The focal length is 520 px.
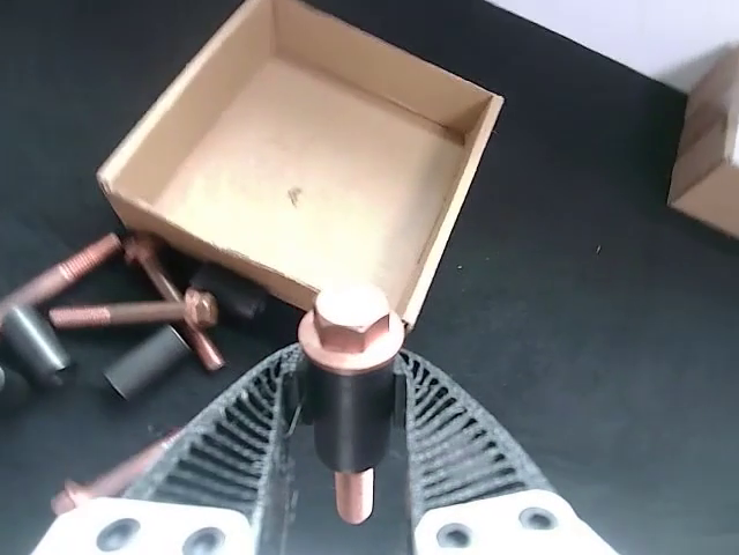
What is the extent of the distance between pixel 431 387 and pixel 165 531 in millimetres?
58

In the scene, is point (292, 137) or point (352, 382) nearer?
point (352, 382)

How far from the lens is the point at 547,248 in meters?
0.33

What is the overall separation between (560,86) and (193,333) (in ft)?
1.04

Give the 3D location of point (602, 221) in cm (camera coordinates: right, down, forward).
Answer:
(15.5, -3.2, 34.4)

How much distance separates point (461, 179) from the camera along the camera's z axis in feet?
0.95

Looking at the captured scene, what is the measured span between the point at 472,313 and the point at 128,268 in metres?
0.19

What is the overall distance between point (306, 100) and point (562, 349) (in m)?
0.22

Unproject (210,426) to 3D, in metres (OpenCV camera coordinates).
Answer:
(-0.028, 0.028, 0.095)

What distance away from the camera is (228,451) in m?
0.09

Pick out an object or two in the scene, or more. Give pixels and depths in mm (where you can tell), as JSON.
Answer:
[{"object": "copper bolt", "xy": [351, 323]}, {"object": "black sleeve", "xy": [346, 417], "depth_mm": 119}]

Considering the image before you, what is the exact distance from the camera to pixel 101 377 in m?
0.25

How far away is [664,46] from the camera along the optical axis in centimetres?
39.5

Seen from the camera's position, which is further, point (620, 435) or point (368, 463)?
point (620, 435)

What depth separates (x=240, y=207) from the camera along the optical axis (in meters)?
0.30

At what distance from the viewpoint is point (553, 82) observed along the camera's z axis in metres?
0.40

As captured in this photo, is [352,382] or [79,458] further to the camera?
[79,458]

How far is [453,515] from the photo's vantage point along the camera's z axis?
76 mm
